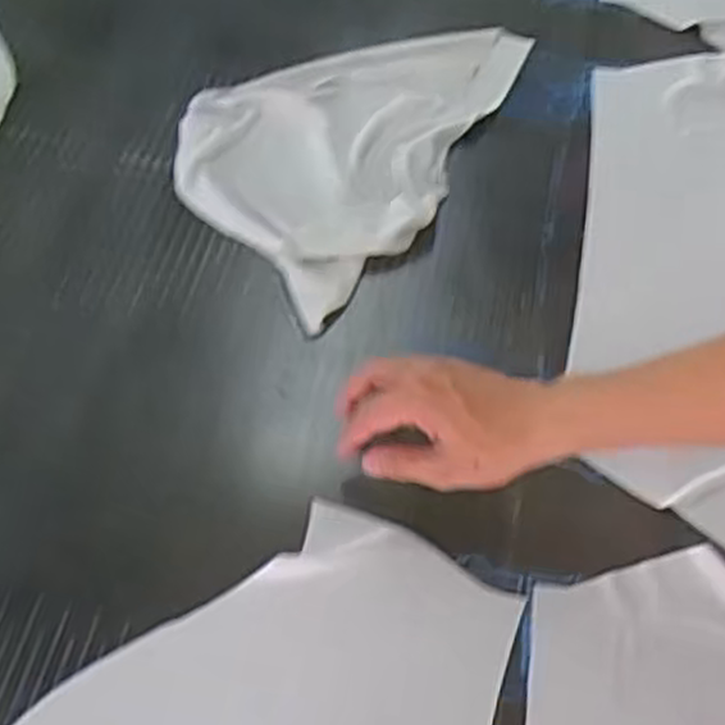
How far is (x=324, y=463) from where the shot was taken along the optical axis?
66.1cm

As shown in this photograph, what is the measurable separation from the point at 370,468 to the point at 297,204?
0.832ft

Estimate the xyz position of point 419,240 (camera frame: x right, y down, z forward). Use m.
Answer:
(0.046, -0.099, 0.738)

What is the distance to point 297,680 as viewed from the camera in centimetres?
58.0

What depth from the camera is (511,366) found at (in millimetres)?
698

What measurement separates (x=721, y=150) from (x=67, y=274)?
577mm

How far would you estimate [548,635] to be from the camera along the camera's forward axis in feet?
1.93

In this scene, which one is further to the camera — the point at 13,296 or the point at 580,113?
the point at 580,113

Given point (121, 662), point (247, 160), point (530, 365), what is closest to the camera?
point (121, 662)

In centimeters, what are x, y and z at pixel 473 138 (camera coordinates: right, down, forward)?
(9.7, -19.5, 79.1)

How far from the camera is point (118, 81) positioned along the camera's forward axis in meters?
0.87

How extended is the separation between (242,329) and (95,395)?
118 millimetres

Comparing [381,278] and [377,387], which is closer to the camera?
[377,387]

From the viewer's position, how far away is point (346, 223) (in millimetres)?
734

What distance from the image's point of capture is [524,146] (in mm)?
792

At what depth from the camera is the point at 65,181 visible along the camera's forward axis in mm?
796

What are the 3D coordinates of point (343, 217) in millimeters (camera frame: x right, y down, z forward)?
(-14, -117, 740)

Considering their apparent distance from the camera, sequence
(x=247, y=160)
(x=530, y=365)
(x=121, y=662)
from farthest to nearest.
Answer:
(x=247, y=160)
(x=530, y=365)
(x=121, y=662)

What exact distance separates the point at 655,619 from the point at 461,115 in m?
0.45

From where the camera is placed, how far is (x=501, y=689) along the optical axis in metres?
0.58

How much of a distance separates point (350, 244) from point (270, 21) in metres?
0.33

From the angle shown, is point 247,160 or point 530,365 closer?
point 530,365

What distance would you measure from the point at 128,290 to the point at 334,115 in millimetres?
236
